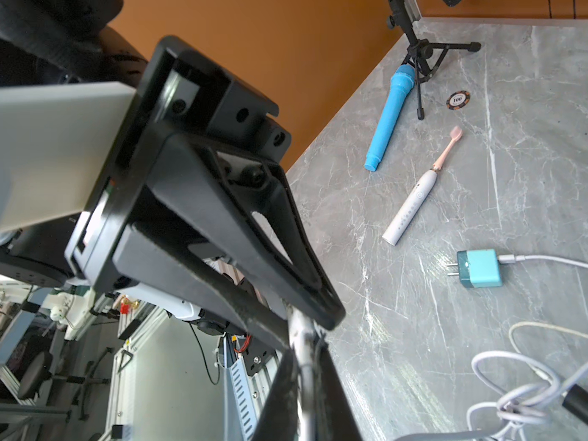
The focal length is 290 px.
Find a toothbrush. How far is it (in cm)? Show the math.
Position in the image: (395, 230)
Edge pixels: (387, 241), (461, 129)
Span in pixels = √((461 − 387)² + (241 − 129)²) = 134 px
Real span ≈ 21.7 cm
Distance = focal length × real span ÷ span in pixels = 290 × 21.7 ÷ 134 = 47.0 cm
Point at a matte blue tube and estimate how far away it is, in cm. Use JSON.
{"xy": [403, 78], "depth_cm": 59.4}
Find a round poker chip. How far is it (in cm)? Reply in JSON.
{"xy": [460, 98], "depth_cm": 53.0}
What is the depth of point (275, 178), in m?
0.137
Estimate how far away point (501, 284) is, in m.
0.355
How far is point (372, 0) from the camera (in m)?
0.728
